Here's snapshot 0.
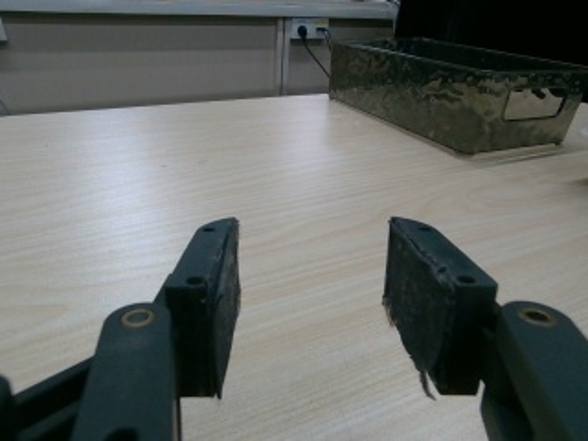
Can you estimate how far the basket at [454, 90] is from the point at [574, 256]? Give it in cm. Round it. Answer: 19 centimeters
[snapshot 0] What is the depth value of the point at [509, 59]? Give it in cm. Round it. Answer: 45 centimeters
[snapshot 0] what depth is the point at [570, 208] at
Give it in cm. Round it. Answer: 31 centimeters
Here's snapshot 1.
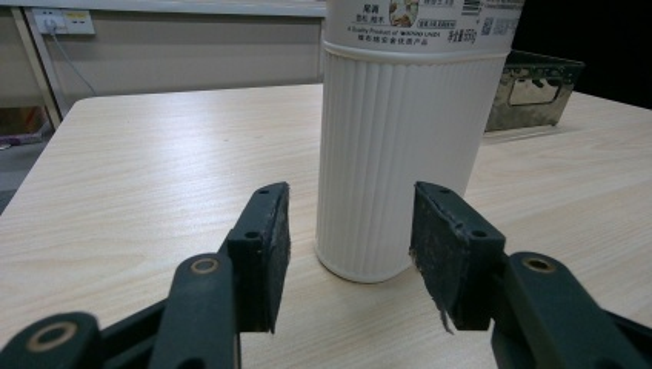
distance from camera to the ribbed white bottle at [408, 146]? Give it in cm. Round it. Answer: 14 centimeters
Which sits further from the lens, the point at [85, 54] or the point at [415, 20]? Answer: the point at [85, 54]
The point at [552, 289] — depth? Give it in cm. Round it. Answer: 6 centimeters
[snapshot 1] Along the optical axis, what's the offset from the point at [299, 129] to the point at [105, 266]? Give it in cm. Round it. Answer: -19 centimeters
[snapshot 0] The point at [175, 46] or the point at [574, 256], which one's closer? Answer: the point at [574, 256]
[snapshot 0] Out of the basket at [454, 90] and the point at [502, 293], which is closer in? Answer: the point at [502, 293]
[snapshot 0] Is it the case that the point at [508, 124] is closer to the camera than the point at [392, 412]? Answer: nope
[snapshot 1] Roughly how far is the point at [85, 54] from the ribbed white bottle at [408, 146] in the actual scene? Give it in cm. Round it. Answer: 155 centimeters
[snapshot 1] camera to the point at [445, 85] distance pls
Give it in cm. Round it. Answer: 13 centimeters
